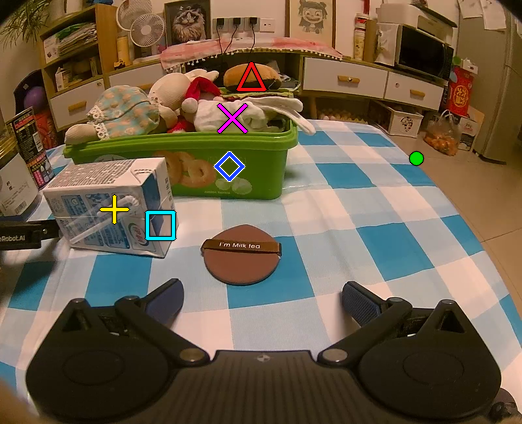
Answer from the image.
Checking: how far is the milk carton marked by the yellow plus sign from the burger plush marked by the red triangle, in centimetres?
Approximately 19.7 centimetres.

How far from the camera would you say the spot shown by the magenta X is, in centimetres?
Its depth is about 21.7 centimetres.

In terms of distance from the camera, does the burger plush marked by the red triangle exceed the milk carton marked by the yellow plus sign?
Yes.

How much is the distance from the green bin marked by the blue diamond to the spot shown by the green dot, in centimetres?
119.8 centimetres

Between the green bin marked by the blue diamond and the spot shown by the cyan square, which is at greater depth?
Farther: the green bin marked by the blue diamond

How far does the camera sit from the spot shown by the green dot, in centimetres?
The depth is 102.7 centimetres.

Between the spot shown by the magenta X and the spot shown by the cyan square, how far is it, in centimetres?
12.5 centimetres

